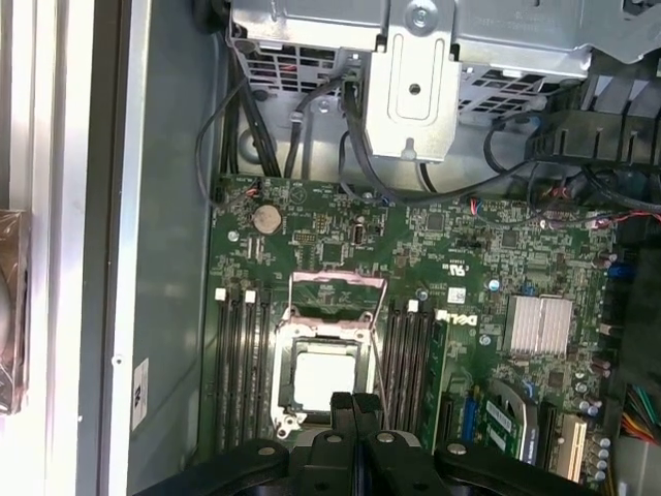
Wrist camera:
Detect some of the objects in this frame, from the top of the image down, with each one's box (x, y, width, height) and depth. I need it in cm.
- black cable: [231, 53, 50, 124]; 30.5 cm
- black cable: [284, 76, 59, 103]; 26.0 cm
- black cable: [194, 78, 53, 133]; 27.2 cm
- black cable: [343, 84, 188, 123]; 22.6 cm
- black cable: [483, 112, 59, 71]; 29.1 cm
- black cable: [338, 131, 43, 74]; 29.7 cm
- black cable: [581, 165, 80, 49]; 24.7 cm
- green motherboard: [200, 177, 413, 280]; 31.0 cm
- black RAM slot: [254, 291, 17, 146]; 30.8 cm
- silver finned heatsink: [505, 296, 68, 61]; 30.7 cm
- black RAM slot: [224, 298, 19, 150]; 30.2 cm
- black RAM slot: [214, 301, 15, 152]; 30.5 cm
- black RAM slot: [238, 303, 19, 140]; 30.9 cm
- black RAM slot: [436, 393, 18, 53]; 31.5 cm
- black RAM slot: [536, 401, 22, 69]; 31.9 cm

